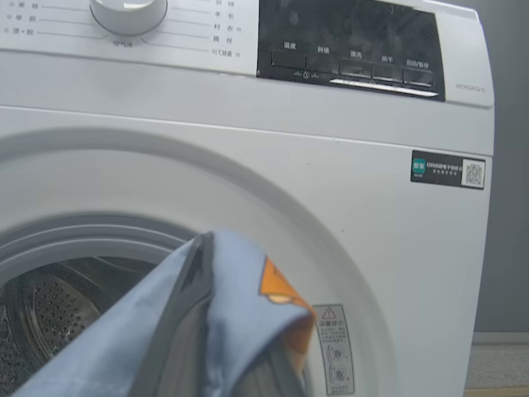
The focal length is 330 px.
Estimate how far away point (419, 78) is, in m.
0.261
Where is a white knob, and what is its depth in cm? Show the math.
Pixel: (128, 3)
Edges: (90, 6), (167, 6)
Apparent size = 167 − 90 = 77 px
True size ≈ 5.2 cm
Depth = focal length × true size / apparent size = 330 × 5.2 / 77 = 22.3 cm
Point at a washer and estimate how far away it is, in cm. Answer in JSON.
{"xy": [43, 135], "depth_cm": 22.1}
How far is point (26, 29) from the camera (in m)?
0.221
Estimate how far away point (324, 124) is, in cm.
24.7
